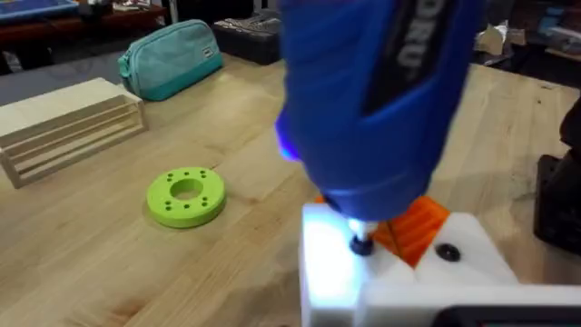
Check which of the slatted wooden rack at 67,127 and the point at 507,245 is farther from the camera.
The slatted wooden rack at 67,127
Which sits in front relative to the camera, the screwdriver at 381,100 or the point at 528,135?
The screwdriver at 381,100
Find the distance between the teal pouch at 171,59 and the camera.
Approximately 59.6 centimetres
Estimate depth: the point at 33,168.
Approximately 41.3 centimetres
